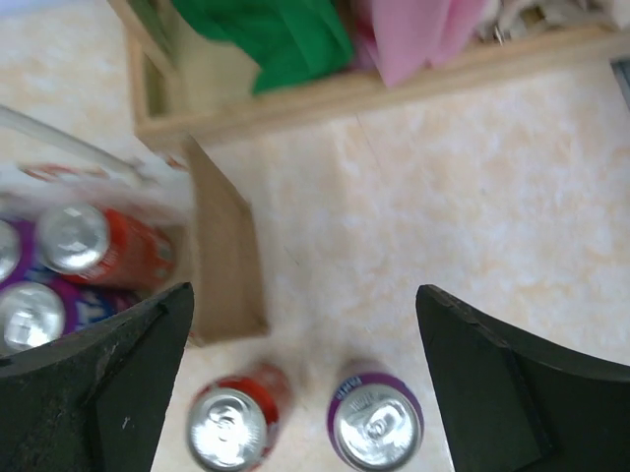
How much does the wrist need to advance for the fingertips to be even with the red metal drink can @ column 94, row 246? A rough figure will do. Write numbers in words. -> ten centimetres
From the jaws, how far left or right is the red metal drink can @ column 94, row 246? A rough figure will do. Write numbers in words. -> left: sixteen centimetres
